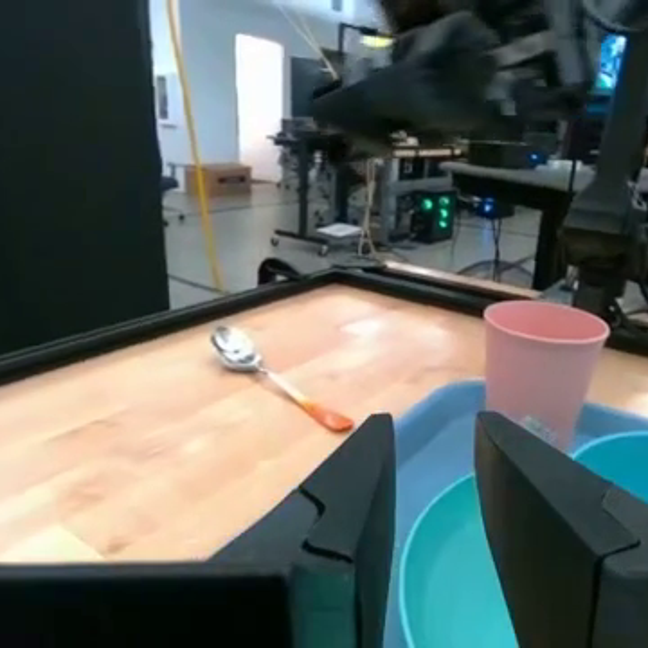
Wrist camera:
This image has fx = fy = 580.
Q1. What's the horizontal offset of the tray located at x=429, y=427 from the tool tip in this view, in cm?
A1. 3.0 cm to the right.

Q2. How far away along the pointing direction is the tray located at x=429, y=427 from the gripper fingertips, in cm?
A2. Looks like 29.7 cm.

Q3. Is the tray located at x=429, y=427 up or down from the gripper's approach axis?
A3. The gripper should go down.

